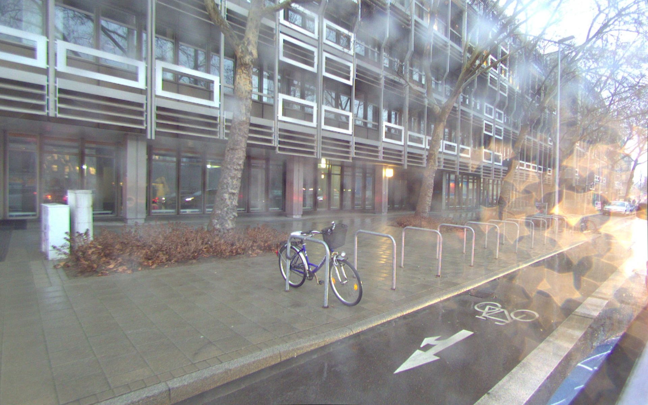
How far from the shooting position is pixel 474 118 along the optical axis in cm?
2810

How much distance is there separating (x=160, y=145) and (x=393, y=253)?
38.9 ft

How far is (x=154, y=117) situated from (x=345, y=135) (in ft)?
30.4

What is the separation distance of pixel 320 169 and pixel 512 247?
16366 mm

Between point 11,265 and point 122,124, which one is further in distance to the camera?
point 122,124

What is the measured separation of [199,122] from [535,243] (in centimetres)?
1286

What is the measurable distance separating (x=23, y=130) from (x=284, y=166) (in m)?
11.6

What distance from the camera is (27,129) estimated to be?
39.2 ft

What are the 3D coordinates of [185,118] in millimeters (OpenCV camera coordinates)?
(-5092, -2914, 12704)

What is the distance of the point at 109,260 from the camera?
629cm

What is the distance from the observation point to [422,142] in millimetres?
24454

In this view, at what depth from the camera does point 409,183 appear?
29.0 meters

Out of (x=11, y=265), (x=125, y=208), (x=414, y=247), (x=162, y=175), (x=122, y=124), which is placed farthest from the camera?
(x=162, y=175)

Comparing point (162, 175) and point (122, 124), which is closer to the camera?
point (122, 124)

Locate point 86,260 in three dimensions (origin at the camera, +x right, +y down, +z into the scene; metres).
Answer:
(-3.94, 1.00, 5.65)

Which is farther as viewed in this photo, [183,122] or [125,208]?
[183,122]

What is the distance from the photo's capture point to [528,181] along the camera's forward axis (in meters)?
42.3

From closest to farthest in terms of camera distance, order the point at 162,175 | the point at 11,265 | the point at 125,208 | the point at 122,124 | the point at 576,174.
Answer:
1. the point at 11,265
2. the point at 122,124
3. the point at 125,208
4. the point at 162,175
5. the point at 576,174

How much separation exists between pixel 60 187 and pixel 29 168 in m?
1.11

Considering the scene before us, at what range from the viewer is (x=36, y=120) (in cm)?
991

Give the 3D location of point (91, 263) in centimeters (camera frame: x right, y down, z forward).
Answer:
(-375, 102, 551)

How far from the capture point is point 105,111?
10.1 meters

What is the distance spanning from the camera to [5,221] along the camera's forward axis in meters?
11.0
